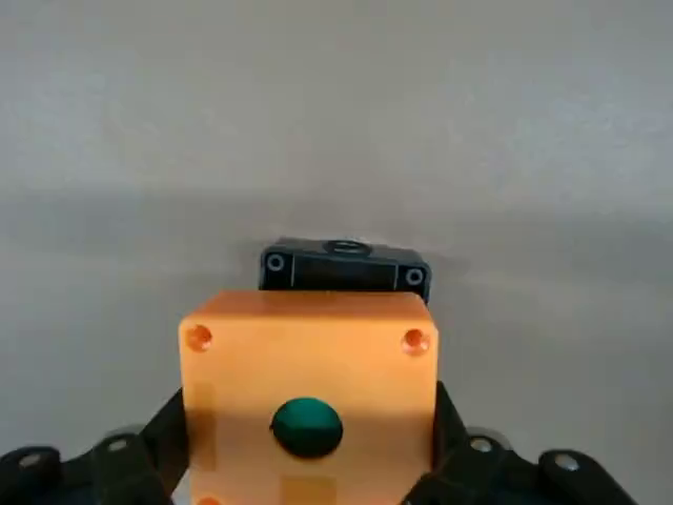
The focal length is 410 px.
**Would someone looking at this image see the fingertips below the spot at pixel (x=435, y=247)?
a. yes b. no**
a.

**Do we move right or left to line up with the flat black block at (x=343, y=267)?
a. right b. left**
a.

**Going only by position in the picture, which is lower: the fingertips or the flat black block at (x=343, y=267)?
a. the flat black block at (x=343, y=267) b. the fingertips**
b.

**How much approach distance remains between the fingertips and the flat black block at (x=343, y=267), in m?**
0.014 m

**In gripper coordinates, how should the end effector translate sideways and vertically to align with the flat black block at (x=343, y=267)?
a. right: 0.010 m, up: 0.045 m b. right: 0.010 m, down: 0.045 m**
a.

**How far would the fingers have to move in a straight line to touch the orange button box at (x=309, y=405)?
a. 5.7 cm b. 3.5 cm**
b.

